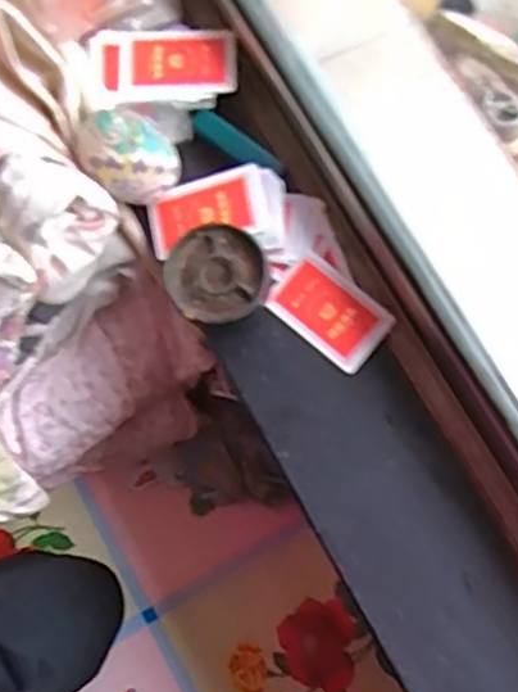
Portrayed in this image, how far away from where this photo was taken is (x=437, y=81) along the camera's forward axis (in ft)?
2.13

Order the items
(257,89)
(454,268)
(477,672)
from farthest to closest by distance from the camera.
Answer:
(454,268), (257,89), (477,672)

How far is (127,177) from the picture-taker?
1.865 ft

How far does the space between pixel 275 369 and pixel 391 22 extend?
0.33 metres

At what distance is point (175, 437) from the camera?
2.748 feet

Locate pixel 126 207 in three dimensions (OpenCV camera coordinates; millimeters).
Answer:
(-104, -110, 615)

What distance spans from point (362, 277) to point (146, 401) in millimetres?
279

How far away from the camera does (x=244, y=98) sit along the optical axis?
61.9cm

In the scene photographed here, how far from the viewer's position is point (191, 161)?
0.64 meters

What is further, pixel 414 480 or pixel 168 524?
pixel 168 524

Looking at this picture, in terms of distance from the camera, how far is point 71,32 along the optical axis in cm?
57.8

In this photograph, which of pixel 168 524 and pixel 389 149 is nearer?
pixel 389 149

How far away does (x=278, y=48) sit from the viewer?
0.57 m

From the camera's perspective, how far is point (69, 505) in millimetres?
868

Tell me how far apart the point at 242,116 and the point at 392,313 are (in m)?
0.20

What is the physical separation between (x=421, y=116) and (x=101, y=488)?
0.53 m

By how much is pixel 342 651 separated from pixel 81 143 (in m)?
0.59

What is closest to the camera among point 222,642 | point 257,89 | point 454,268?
point 257,89

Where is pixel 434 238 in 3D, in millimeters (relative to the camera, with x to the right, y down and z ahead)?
(172, -105, 717)

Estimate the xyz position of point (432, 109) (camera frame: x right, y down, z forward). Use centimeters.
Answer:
(15.7, -21.2, 66.5)

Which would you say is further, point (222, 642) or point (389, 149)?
point (222, 642)

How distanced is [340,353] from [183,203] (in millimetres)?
177

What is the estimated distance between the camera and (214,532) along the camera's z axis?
85.9 centimetres
